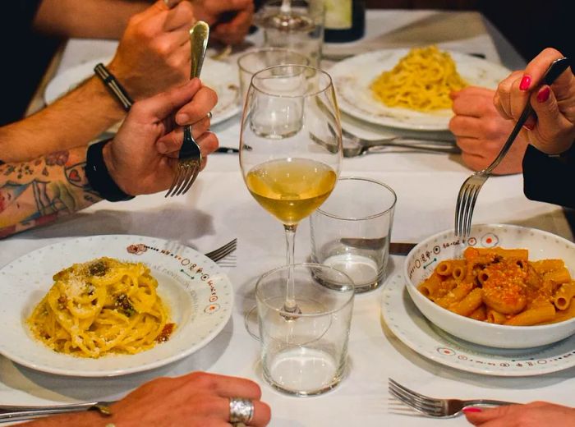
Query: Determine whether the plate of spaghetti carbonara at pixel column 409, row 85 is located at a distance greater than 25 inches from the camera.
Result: yes
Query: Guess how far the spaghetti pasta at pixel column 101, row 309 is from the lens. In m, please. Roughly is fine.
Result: 1.08 metres
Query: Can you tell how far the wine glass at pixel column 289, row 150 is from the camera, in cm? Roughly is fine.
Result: 109 centimetres
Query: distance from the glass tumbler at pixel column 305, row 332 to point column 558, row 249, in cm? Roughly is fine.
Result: 29 centimetres
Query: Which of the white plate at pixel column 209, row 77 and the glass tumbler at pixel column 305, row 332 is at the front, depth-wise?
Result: the glass tumbler
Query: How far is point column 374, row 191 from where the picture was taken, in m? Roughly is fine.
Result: 1.20 metres
